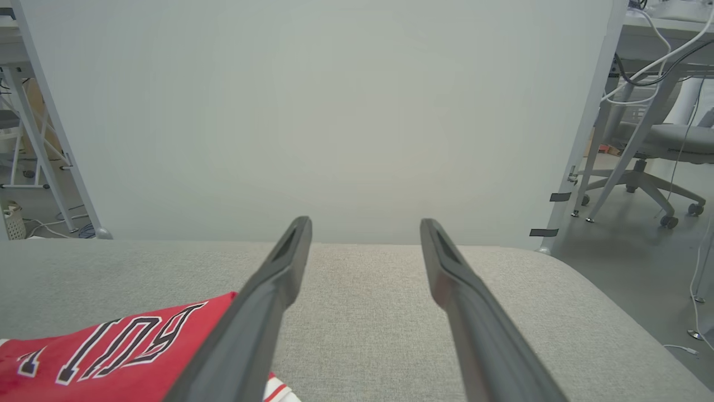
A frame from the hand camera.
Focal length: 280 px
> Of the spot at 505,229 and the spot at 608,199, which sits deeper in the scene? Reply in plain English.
The spot at 608,199 is further.
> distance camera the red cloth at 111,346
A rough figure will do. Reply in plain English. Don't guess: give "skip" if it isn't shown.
Depth: 21 centimetres.
